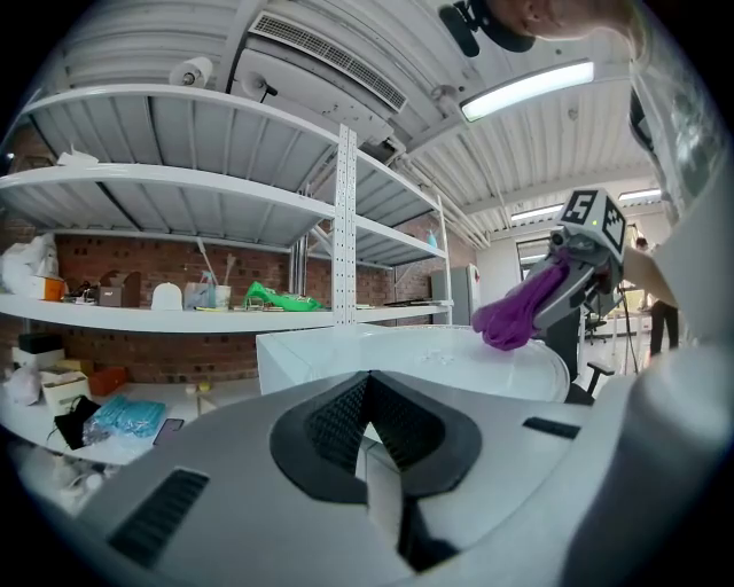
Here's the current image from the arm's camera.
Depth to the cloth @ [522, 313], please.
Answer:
15.6 centimeters
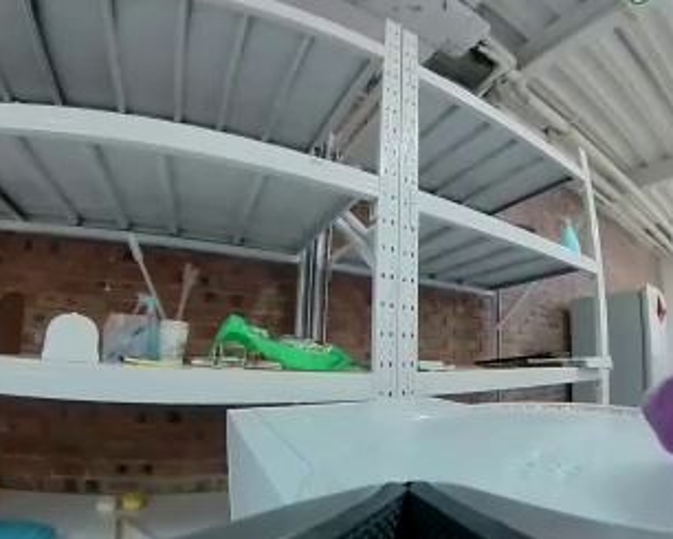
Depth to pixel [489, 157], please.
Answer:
123.2 centimeters
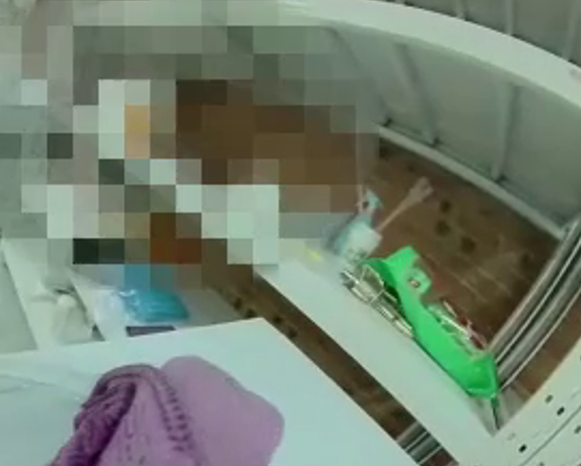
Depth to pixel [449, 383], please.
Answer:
43.9 centimeters
